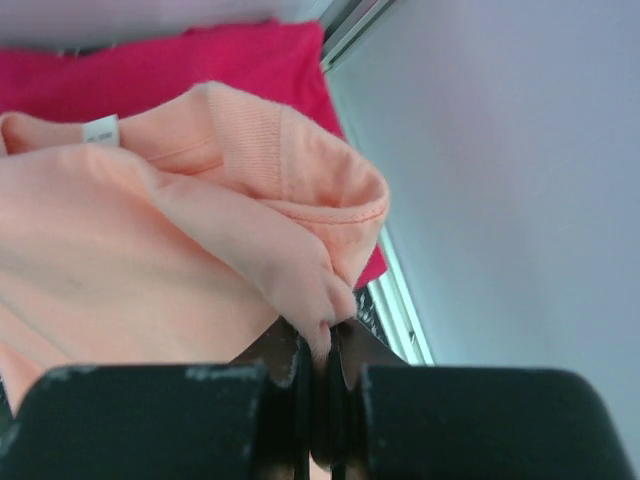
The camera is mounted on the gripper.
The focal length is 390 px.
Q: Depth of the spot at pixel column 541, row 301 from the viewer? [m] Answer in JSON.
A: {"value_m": 0.274}
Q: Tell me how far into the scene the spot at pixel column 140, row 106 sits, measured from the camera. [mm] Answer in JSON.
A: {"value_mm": 250}
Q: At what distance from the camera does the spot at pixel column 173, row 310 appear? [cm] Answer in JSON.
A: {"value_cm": 15.5}
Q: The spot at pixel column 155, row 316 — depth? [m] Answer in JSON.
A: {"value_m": 0.158}
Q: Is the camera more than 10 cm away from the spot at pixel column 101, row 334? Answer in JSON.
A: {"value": true}
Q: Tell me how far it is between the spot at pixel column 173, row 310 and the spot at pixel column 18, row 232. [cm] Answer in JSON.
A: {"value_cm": 6.5}
